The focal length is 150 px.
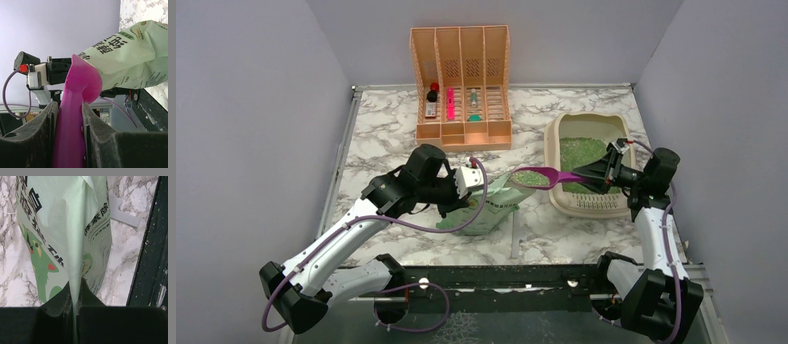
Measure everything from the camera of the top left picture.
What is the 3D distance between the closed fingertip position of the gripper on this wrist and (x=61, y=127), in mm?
41

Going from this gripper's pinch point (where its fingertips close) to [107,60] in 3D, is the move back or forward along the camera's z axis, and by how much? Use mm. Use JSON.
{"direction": "forward", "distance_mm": 104}

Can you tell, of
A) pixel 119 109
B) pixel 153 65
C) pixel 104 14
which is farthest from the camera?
pixel 119 109

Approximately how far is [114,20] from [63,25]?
28.1 cm

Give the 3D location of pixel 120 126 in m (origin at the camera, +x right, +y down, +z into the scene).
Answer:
(0.207, 0.245, 0.883)

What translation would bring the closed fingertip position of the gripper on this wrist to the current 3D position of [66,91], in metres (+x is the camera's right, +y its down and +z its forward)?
(-0.005, -0.012, 0.013)

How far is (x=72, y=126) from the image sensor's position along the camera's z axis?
110mm

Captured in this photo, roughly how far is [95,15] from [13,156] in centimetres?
87.3

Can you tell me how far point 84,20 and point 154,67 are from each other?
2.054 ft

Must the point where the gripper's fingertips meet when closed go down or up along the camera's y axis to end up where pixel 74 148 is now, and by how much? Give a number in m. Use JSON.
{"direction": "down", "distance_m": 0.021}

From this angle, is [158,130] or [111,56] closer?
[111,56]

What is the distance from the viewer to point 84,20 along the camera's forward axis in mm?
829

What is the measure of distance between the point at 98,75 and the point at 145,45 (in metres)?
0.140

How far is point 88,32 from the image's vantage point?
2.801 feet

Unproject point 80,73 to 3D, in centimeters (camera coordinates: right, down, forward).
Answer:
(-0.5, -1.3, 18.6)

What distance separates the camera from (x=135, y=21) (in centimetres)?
59.8

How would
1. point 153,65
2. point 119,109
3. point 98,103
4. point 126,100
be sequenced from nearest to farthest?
point 153,65 → point 126,100 → point 119,109 → point 98,103

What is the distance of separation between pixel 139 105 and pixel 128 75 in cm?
35.8

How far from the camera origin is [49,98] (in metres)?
0.709

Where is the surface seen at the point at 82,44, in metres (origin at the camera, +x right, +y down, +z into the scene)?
(-0.010, -0.229, 0.876)

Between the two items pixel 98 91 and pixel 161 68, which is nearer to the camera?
pixel 98 91

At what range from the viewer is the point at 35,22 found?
0.814 m

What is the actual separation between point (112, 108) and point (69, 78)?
890 mm

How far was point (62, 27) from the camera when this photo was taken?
83.3 cm

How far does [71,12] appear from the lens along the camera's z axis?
0.809m

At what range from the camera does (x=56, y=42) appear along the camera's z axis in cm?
86.3
